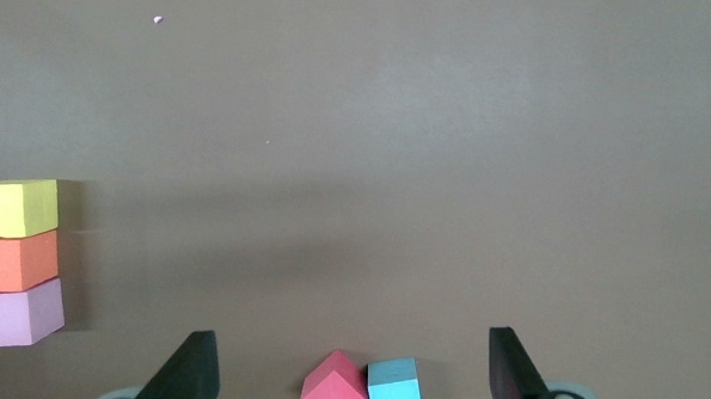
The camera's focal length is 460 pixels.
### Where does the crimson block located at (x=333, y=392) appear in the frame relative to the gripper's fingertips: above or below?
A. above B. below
B.

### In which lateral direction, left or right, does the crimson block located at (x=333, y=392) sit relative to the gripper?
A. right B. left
B.

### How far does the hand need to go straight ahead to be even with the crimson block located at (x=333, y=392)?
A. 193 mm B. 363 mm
B.

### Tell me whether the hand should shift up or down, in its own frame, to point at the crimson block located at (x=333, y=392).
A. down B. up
A.

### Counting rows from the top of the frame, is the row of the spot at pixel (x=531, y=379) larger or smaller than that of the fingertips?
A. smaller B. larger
B.

